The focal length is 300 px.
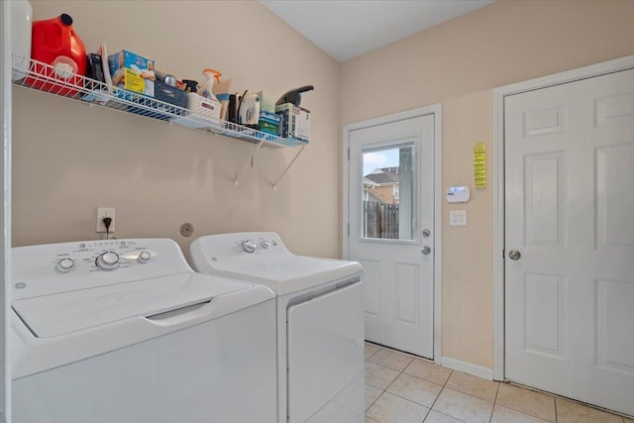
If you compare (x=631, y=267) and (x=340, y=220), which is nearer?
(x=631, y=267)

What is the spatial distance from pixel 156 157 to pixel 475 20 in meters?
2.42

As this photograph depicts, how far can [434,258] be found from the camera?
242 cm

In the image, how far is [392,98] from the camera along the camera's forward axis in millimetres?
2674

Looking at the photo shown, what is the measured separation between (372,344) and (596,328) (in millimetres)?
1576

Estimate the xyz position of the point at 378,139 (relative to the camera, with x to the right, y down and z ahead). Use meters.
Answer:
(0.56, -0.66, 2.75)

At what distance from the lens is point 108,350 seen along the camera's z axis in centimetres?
67

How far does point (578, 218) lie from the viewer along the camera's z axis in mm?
1889

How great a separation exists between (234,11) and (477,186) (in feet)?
6.77

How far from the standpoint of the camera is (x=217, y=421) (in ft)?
2.90

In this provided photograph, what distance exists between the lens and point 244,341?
0.98m

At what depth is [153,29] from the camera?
154cm

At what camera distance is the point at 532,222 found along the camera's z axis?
2.04m

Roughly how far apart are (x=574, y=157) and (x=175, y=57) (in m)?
2.44

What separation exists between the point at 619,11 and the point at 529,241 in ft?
4.74

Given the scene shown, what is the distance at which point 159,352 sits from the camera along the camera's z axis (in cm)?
76

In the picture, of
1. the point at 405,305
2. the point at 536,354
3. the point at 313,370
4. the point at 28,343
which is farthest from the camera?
the point at 405,305

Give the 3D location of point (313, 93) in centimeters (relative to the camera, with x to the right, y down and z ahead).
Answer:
(-3, -103, 266)

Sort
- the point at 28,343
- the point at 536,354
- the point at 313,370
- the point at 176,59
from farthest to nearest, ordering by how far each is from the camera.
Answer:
the point at 536,354, the point at 176,59, the point at 313,370, the point at 28,343

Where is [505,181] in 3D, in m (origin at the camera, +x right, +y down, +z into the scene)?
(1.33, -0.21, 2.13)

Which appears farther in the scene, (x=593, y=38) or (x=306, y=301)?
(x=593, y=38)

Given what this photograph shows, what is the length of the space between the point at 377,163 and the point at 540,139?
1.21m
